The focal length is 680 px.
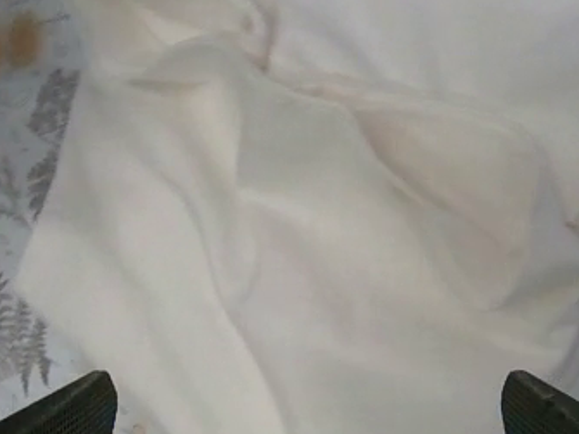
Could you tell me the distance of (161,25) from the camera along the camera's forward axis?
292 millimetres

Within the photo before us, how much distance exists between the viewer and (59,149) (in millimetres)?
369

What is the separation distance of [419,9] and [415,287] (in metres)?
0.103

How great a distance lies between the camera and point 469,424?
22.4 centimetres

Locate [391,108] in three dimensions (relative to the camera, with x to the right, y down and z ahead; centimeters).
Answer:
(3.6, -3.8, 24.5)

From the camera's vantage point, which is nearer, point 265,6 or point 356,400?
point 356,400

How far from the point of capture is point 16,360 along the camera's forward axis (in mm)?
387

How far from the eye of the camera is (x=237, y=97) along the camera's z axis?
0.275 metres

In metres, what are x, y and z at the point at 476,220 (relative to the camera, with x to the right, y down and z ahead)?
(0.065, 0.001, 0.234)

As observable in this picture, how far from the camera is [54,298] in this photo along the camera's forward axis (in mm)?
328

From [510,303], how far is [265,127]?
4.42 inches

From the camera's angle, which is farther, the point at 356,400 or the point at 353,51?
the point at 353,51

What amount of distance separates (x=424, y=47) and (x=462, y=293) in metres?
0.091

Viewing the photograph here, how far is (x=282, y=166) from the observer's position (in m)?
0.263

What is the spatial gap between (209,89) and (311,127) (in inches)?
2.07

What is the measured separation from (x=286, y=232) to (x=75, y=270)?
118 mm

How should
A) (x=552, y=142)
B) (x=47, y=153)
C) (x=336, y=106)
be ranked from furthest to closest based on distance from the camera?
(x=47, y=153), (x=336, y=106), (x=552, y=142)

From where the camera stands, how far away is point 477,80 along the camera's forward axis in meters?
0.246

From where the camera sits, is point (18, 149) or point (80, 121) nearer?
point (80, 121)

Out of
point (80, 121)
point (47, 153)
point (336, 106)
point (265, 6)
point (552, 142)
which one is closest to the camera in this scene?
point (552, 142)

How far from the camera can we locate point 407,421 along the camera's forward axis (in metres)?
0.232

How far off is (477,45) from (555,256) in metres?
0.080

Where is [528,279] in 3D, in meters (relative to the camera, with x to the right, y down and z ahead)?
(0.083, 0.022, 0.231)
